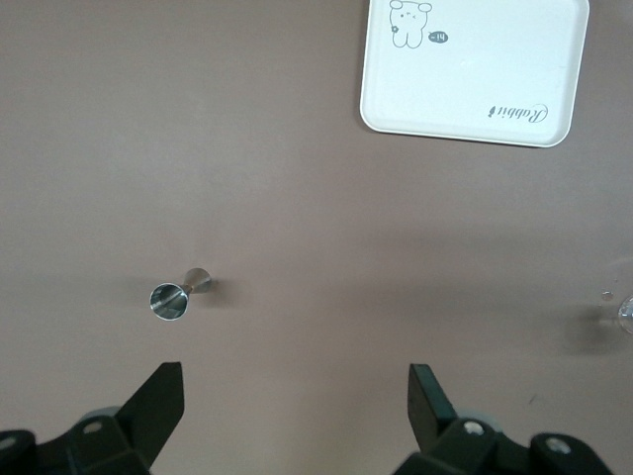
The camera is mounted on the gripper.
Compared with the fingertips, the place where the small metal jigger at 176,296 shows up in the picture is higher.
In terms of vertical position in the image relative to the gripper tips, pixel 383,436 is further down.
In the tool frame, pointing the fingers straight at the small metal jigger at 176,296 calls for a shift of 17.3 cm to the left and 3.6 cm down.
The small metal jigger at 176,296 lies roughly 36.7 cm from the fingertips.
